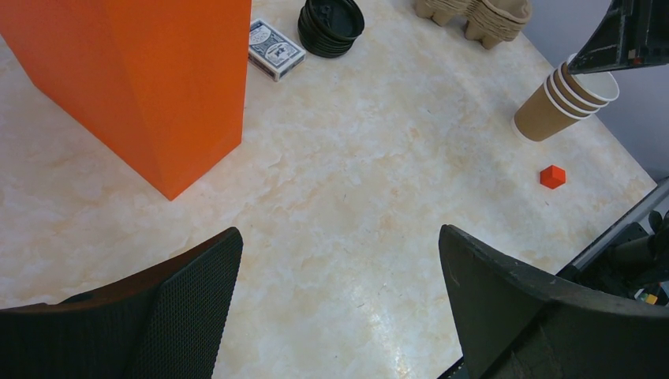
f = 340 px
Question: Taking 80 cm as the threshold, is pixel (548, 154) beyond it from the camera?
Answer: Nope

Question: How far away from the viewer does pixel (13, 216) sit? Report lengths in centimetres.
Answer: 32.2

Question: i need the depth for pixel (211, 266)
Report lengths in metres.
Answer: 0.112

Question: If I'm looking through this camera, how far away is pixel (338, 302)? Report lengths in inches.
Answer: 14.8

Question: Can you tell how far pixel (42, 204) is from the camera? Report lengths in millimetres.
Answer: 334

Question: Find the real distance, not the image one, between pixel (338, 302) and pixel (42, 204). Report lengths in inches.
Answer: 12.4

